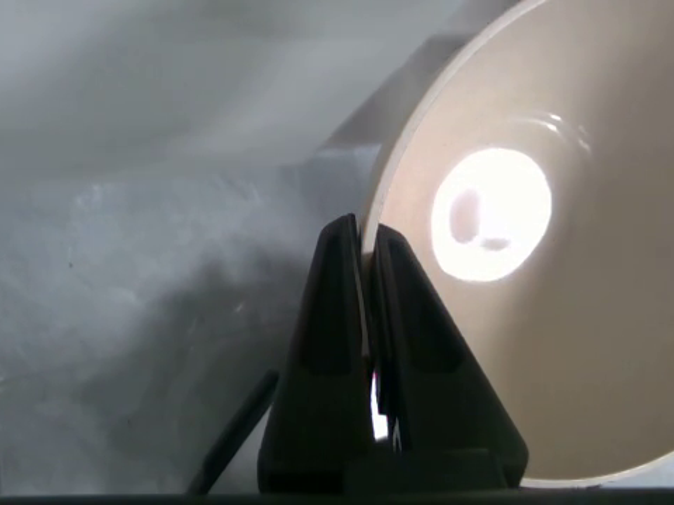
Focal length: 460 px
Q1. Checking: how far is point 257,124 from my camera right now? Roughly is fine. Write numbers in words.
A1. four hundred sixty-one millimetres

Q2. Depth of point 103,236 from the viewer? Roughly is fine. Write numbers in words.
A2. six hundred twenty-nine millimetres

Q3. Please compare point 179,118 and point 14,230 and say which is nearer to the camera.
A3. point 179,118

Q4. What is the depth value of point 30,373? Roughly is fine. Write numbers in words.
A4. five hundred ninety millimetres

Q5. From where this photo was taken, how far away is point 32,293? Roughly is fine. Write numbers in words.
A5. five hundred ninety-seven millimetres

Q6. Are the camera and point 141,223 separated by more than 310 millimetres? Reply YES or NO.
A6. YES

